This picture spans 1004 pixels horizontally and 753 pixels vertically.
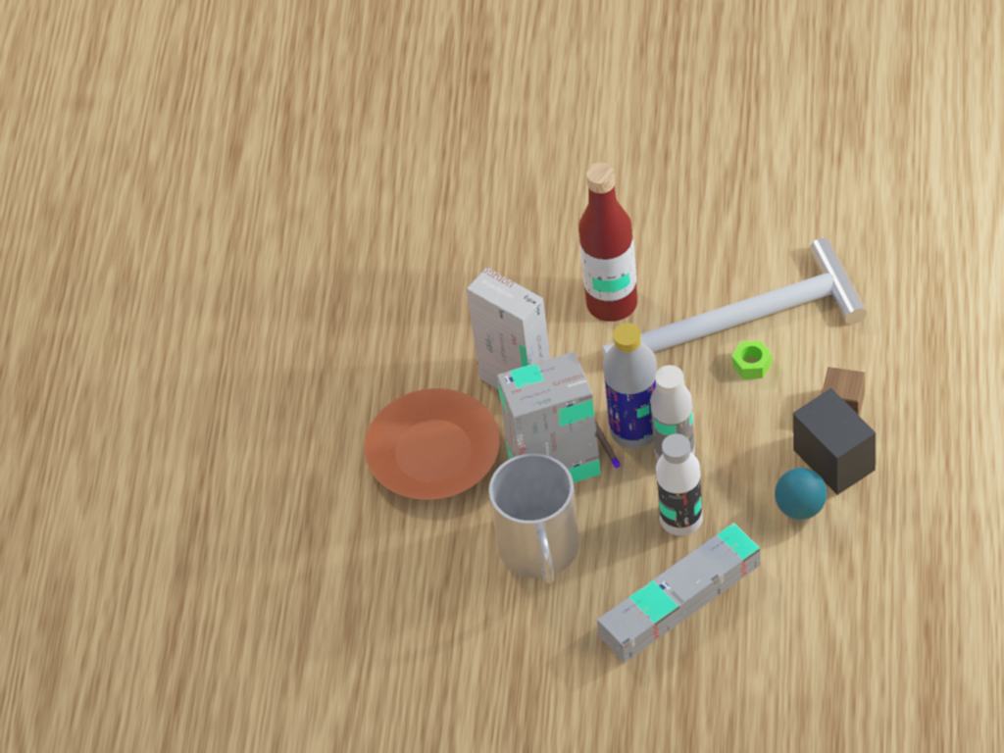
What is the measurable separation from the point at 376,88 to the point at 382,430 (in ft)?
1.713

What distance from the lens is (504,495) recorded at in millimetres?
3694

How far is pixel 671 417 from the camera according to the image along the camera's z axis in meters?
3.687

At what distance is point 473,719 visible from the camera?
3.597 meters

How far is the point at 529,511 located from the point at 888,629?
419mm

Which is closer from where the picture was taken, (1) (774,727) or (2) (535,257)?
(1) (774,727)

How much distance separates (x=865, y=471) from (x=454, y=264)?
56.2 cm

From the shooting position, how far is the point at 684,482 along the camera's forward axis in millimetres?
3634

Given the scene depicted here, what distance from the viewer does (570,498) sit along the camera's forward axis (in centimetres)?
362.3

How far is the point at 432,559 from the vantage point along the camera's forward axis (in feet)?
12.208

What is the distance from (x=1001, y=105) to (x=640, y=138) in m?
0.430

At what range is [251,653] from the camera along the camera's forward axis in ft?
12.035

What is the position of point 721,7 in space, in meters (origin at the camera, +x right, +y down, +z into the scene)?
(0.269, -0.452, 4.166)

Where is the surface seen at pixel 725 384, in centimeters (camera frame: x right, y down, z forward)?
(25.1, 0.9, 382.8)

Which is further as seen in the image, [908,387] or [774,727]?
[908,387]

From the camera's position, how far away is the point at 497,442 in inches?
148.94

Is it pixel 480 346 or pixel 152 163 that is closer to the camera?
pixel 480 346
